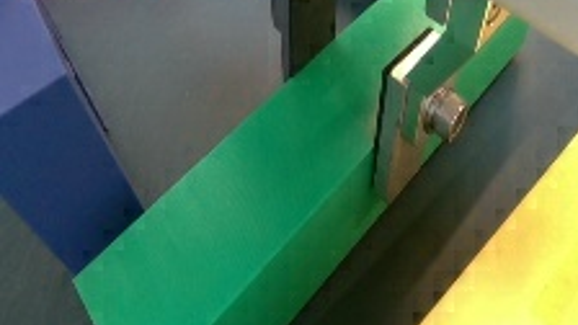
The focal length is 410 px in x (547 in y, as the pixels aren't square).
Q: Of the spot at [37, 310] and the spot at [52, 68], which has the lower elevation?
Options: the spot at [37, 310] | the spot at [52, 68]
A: the spot at [37, 310]
